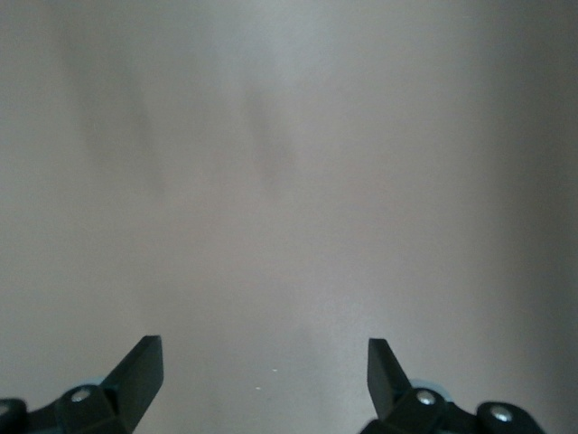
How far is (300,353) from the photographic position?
0.318 meters

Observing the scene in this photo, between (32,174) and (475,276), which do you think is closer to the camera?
(32,174)

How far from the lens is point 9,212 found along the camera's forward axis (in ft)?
0.956

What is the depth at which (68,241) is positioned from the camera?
29.7cm

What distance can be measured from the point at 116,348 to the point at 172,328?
2.07 inches

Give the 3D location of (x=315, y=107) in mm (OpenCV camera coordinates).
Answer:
(21, -94, 294)

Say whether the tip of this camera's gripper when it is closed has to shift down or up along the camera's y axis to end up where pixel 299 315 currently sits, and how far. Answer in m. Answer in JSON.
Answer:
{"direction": "down", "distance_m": 0.027}

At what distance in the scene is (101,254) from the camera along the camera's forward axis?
0.299 meters

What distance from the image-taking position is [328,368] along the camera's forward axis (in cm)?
32.1

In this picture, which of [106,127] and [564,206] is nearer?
[106,127]

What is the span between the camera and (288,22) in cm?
28.5

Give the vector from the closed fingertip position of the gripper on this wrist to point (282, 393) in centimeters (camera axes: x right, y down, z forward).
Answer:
(0.2, 10.2, 15.7)

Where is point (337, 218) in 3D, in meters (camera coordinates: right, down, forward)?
(0.040, 0.000, 0.306)

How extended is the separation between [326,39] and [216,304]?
0.803ft

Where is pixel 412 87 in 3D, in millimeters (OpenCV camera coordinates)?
(103, -112, 296)

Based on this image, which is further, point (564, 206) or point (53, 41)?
point (564, 206)

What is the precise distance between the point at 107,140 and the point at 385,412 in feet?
0.930

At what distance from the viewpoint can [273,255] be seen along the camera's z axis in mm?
307

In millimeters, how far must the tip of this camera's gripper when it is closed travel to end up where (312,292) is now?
151

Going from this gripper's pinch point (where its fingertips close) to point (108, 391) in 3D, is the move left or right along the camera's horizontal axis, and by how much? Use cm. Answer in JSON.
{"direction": "left", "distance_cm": 4.9}

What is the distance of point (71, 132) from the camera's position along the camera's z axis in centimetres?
28.7

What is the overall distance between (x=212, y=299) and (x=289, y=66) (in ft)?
0.689

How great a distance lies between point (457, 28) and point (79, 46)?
1.024 ft

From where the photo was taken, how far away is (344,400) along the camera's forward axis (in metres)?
0.325
